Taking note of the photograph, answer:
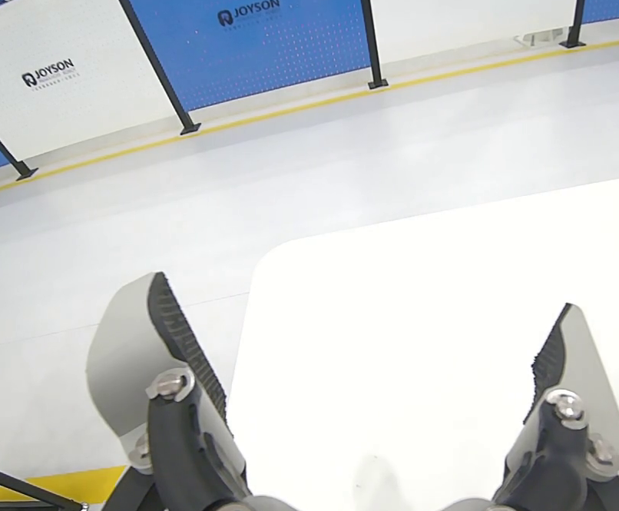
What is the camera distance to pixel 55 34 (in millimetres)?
2608

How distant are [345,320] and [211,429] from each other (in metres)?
0.264

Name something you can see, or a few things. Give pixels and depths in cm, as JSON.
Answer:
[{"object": "white table", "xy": [441, 308], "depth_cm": 32.5}]

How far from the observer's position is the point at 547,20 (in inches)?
98.27

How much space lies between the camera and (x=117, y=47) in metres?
2.680

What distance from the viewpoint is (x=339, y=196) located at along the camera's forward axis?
1.807 m

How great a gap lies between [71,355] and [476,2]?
10.218 feet

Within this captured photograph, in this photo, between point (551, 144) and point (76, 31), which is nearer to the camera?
point (551, 144)

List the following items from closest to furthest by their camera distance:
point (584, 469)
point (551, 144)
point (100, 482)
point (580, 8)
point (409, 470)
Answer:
point (584, 469), point (409, 470), point (100, 482), point (551, 144), point (580, 8)

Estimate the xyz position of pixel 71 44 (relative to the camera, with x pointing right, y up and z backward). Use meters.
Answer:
(-1.548, 1.367, -2.652)

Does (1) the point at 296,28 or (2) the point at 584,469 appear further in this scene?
(1) the point at 296,28

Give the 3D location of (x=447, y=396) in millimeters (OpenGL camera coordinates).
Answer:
(105, -108, -263)

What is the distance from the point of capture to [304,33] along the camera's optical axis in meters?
2.676

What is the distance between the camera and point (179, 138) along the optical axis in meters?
2.910

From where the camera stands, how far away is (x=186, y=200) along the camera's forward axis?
85.33 inches

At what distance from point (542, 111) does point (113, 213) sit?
249.3cm

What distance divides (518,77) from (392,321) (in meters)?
2.704

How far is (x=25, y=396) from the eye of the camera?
4.463 feet
